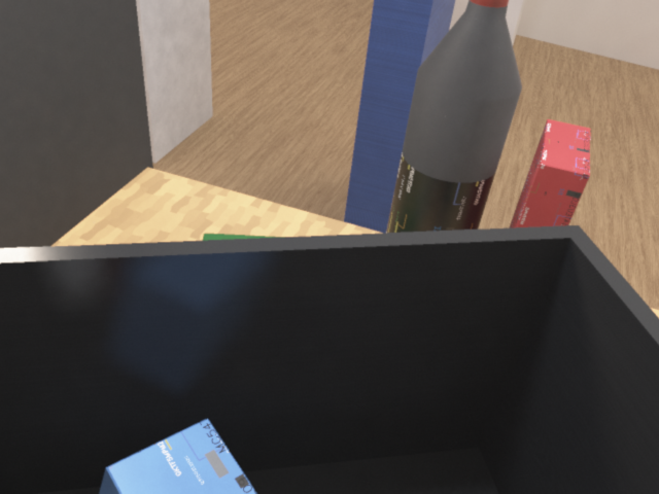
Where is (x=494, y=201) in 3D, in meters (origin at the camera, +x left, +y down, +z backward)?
(-0.577, -0.160, -2.095)

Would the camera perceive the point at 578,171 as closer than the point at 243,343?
No

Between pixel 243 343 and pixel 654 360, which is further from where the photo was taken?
pixel 243 343

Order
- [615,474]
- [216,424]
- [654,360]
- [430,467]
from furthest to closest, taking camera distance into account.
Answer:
1. [430,467]
2. [216,424]
3. [615,474]
4. [654,360]

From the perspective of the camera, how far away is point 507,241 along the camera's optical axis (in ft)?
1.147

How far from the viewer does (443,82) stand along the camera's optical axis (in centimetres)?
48.2

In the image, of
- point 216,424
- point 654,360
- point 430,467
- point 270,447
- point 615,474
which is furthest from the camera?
point 430,467

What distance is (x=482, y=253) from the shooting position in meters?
0.352

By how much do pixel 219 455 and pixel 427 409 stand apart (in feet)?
0.598

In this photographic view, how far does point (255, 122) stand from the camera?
94.52 inches

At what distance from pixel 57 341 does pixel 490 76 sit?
1.208 feet

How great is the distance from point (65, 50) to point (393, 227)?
0.372 metres

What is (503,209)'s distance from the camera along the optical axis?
205.8 centimetres

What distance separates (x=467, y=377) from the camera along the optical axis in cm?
42.7

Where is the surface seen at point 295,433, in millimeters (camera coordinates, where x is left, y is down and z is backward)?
(25, 137, -432)

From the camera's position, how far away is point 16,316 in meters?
0.316

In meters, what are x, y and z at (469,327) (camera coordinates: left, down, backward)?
(-0.091, 0.053, -0.392)

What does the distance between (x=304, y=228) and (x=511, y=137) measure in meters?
2.005

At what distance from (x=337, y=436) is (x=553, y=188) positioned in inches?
10.45

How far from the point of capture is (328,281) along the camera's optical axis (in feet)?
1.125

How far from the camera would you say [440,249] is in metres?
0.344

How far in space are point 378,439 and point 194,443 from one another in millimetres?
183

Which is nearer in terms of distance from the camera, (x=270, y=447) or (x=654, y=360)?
(x=654, y=360)
